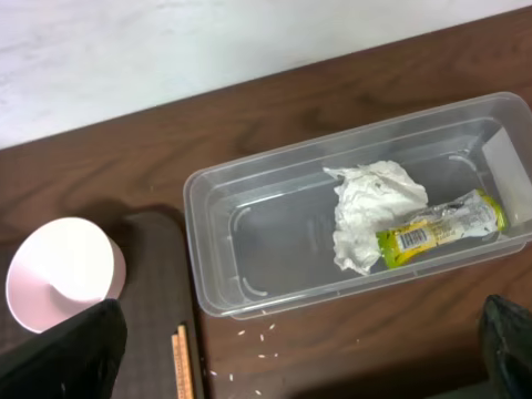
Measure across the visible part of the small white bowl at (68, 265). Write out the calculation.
Physical span ≈ 12.3 cm
Edges: (6, 294), (115, 245)
Apparent span = √((115 - 6)² + (294 - 245)²) = 120 px
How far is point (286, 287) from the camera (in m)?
0.39
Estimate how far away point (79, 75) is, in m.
0.40
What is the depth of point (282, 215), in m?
0.41
